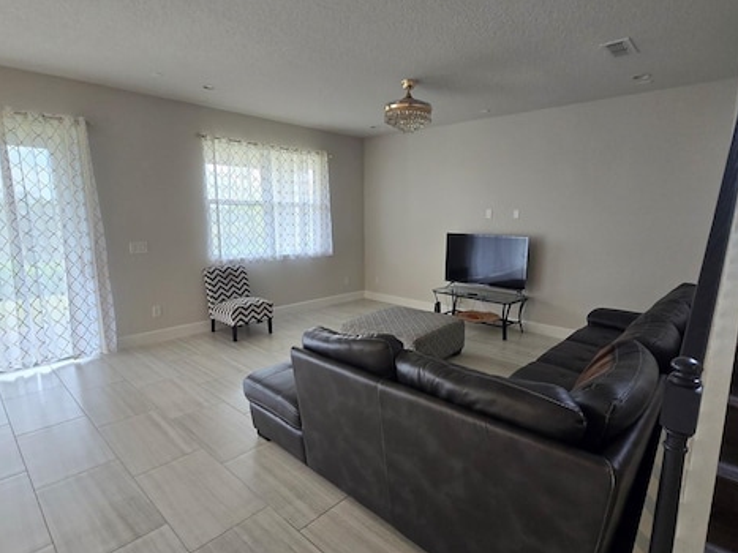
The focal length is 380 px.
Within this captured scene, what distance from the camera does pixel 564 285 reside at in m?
4.38

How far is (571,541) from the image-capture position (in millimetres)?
1070

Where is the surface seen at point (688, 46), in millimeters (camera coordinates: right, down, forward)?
(2291, -1636, 2673)

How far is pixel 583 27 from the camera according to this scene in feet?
8.10

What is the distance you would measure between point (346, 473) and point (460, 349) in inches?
93.2

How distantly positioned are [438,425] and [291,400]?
1075 millimetres

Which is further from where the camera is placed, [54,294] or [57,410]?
[54,294]

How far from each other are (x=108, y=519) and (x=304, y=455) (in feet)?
3.03

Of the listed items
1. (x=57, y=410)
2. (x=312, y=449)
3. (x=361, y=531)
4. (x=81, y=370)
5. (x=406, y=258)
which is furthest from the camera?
(x=406, y=258)

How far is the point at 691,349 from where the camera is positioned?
2.67 feet

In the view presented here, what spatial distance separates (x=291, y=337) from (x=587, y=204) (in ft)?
12.1

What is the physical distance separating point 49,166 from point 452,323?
3972 millimetres

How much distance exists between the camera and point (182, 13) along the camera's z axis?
2.46 meters

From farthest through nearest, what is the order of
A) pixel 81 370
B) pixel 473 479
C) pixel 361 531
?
pixel 81 370 > pixel 361 531 > pixel 473 479

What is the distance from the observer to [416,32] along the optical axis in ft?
8.56

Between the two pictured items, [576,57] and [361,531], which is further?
[576,57]

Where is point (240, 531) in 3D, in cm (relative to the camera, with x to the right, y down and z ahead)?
(-57, 116, 173)

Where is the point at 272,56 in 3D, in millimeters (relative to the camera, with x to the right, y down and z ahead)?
(-730, -1693, 3069)

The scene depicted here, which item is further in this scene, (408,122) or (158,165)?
(158,165)

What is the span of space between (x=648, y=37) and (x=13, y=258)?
526cm

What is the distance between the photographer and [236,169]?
4.91 meters

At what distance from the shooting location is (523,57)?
9.76 feet

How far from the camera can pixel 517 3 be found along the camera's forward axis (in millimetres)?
2228
